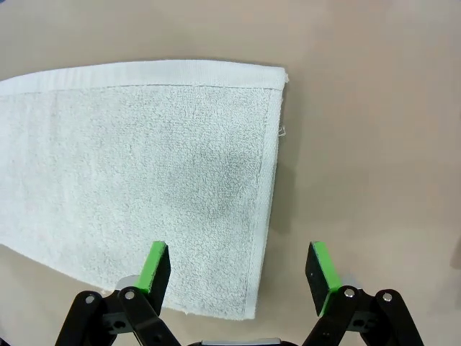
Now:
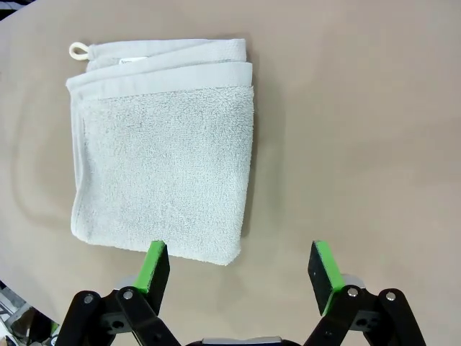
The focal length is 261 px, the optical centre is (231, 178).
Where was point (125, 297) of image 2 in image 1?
on the gripper
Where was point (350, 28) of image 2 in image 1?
[242, 28]
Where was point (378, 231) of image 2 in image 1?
[292, 279]
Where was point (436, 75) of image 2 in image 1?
[369, 78]
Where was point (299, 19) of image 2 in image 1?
[179, 25]
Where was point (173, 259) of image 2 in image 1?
hidden
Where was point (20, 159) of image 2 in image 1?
out of view
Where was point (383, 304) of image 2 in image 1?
on the gripper
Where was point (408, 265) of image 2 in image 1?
hidden
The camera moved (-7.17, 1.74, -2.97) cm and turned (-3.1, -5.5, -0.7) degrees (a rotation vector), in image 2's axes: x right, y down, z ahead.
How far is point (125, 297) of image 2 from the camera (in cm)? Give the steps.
In image 1: it moves with the camera, so can't triangulate
Depth by eye: about 9.2 cm
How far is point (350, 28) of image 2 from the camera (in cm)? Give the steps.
In image 1: (242, 28)
Lens distortion: too large to triangulate
Depth by eye: about 16.6 cm
